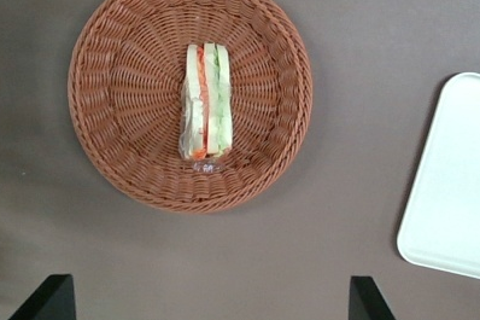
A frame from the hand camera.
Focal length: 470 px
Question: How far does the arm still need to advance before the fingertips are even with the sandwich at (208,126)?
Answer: 366 mm

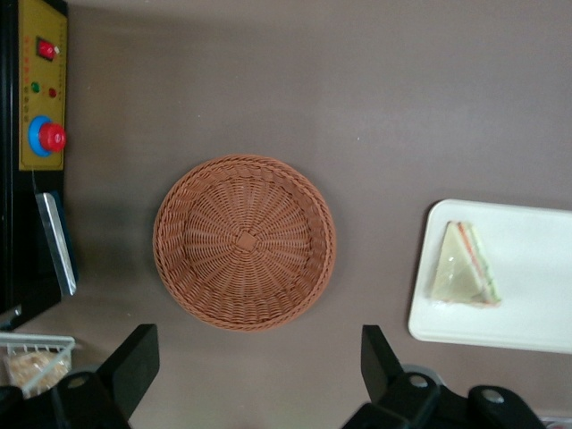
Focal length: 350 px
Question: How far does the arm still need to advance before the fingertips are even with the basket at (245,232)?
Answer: 433 mm

